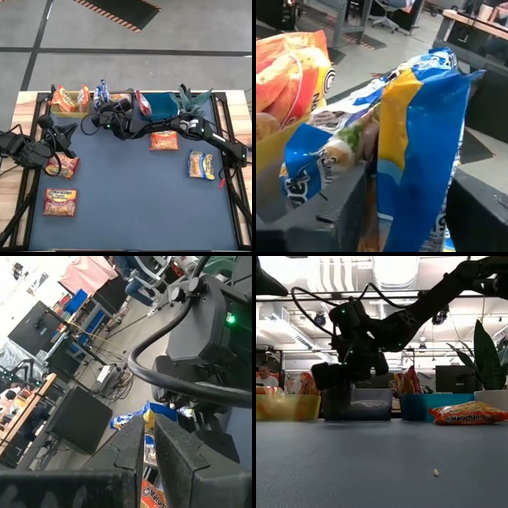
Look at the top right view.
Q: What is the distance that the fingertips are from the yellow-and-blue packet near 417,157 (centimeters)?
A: 3.6
